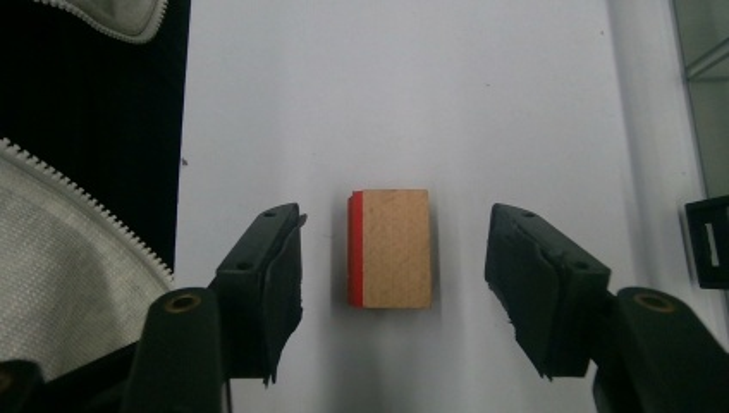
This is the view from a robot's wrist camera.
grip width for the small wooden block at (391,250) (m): 0.025
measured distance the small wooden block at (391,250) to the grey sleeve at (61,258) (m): 0.131
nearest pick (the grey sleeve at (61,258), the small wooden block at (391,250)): small wooden block
